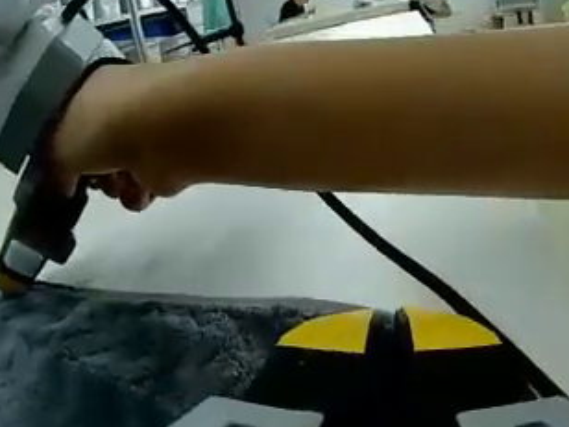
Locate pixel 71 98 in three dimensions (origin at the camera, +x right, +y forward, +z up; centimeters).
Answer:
(-9.3, 14.4, 4.2)

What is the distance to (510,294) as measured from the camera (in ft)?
0.392

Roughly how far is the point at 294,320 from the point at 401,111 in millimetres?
82

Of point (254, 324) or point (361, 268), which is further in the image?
point (361, 268)

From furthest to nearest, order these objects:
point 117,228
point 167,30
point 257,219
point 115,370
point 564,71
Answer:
point 167,30 > point 117,228 > point 257,219 > point 115,370 > point 564,71

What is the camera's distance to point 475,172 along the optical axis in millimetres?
107

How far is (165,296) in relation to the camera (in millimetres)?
184

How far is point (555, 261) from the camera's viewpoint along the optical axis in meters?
0.122

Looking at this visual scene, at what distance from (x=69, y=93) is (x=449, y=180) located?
15.1cm

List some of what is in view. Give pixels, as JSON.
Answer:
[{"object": "black cable", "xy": [396, 257]}]

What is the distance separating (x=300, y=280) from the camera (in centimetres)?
17.1

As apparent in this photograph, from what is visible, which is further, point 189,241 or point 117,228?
point 117,228

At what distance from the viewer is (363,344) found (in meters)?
0.095

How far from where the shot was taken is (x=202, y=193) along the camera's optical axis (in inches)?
11.36

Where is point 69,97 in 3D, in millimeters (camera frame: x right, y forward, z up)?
(-94, 144, 42)

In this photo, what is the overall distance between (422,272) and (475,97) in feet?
0.243

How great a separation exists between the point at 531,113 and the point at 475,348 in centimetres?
6.7

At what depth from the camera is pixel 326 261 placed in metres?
0.176
